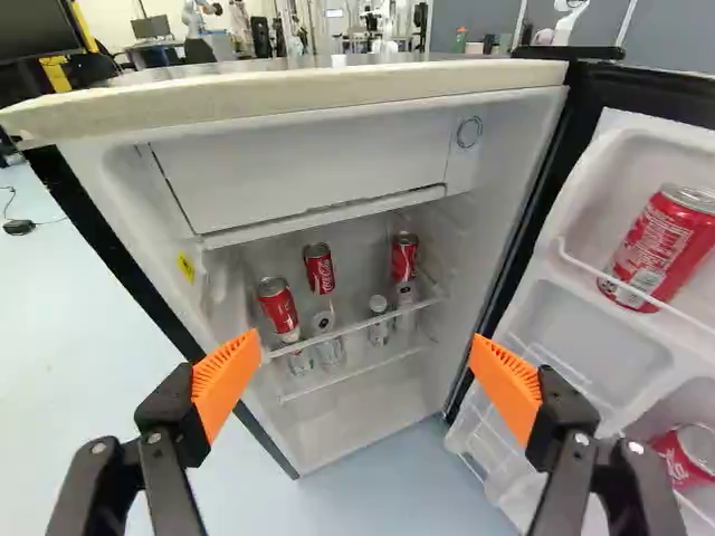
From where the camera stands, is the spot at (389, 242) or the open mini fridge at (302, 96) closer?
The open mini fridge at (302, 96)

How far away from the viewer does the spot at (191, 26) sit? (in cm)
440.0 cm

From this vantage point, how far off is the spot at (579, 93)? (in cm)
25.4 cm

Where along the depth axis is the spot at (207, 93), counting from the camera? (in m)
0.168 m

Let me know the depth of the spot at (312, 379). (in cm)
63.9 cm

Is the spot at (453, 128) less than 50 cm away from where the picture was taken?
Yes

